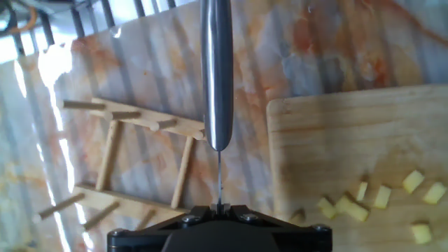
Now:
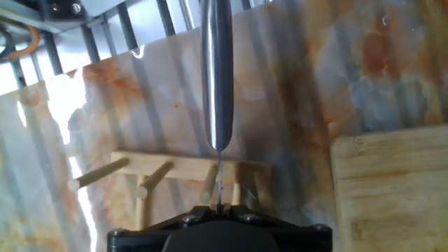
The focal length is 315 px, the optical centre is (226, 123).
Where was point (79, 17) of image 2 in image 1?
[69, 1]
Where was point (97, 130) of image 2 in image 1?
[80, 91]
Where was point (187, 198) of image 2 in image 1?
[151, 147]
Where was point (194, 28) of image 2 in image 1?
[160, 11]
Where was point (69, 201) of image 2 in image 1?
[55, 148]
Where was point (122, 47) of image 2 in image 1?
[103, 26]
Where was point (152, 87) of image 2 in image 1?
[126, 57]
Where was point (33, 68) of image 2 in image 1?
[31, 42]
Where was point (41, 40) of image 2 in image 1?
[38, 19]
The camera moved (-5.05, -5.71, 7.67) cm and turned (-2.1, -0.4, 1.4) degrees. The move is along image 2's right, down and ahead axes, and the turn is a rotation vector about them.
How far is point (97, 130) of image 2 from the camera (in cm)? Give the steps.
Match in image 1: (80, 91)
Lens distortion: small
Corrected for the turn = (80, 91) rotated by (2.1, 0.4, -1.4) degrees = (81, 83)
Shift in y = 83 - 130 = -47 px
Pixels from centre = 83 - 123 = -40 px
Depth = (focal length · move down - pixels from centre · move ahead) / shift = (315 · (-5.71) - (-40) · 7.67) / (-47) = (-1798.65 - (-306.8)) / (-47) = -1491.85 / (-47) = 31.7 cm
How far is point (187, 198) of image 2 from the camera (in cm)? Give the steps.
Match in image 1: (151, 147)
Lens distortion: small
Corrected for the turn = (151, 147) rotated by (2.1, 0.4, -1.4) degrees = (154, 137)
Shift in y = 137 - 198 = -61 px
Pixels from centre = 137 - 123 = 14 px
Depth = (focal length · move down - pixels from centre · move ahead) / shift = (315 · (-5.71) - 14 · 7.67) / (-61) = (-1798.65 - 107.38) / (-61) = -1906.03 / (-61) = 31.2 cm
